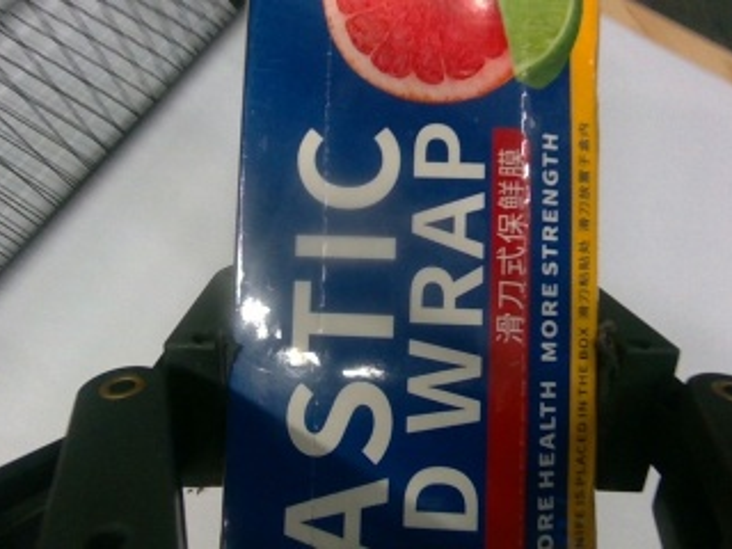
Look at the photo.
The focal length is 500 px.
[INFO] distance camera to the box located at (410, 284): 2.4 in
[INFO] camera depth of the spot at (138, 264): 10.0 in
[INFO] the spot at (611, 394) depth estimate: 2.6 in
